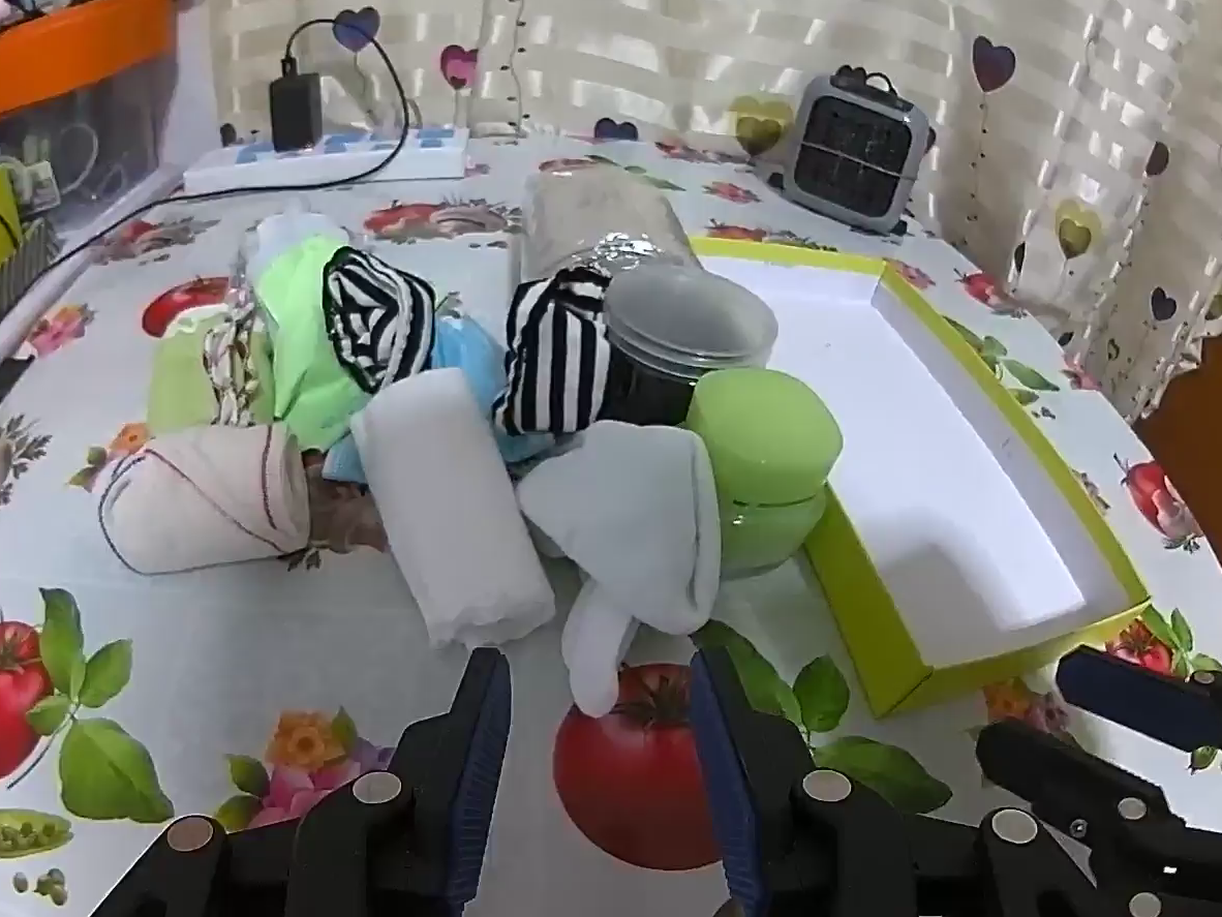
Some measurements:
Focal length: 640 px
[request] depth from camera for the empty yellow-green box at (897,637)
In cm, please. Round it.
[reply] 18 cm
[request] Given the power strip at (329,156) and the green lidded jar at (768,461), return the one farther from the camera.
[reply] the power strip
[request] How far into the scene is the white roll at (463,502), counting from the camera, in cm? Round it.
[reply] 20 cm
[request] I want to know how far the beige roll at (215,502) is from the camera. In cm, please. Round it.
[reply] 18 cm
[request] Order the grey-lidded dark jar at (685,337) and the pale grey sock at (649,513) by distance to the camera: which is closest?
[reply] the pale grey sock
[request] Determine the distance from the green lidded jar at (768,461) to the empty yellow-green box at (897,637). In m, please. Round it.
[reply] 0.07 m
